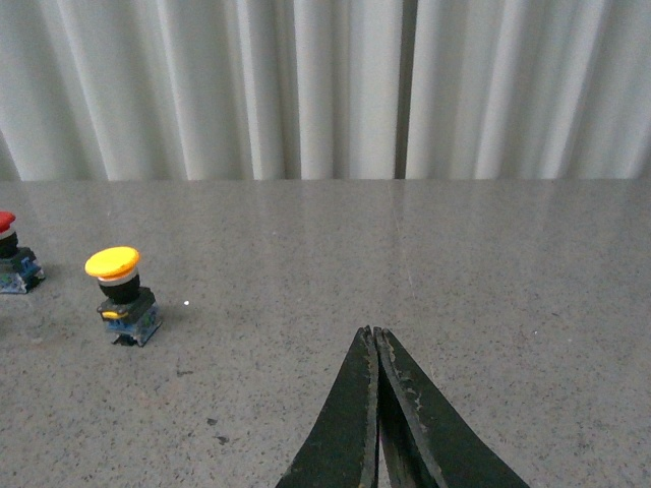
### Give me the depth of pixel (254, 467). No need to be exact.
around 25 cm

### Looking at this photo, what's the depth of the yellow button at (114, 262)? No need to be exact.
around 30 cm

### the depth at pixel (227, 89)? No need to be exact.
around 67 cm

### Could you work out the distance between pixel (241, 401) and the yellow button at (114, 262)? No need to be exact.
around 14 cm

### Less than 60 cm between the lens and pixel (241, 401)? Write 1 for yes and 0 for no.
1

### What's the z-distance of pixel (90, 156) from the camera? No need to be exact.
around 72 cm

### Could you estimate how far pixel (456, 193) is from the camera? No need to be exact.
around 63 cm

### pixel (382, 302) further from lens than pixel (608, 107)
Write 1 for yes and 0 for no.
0

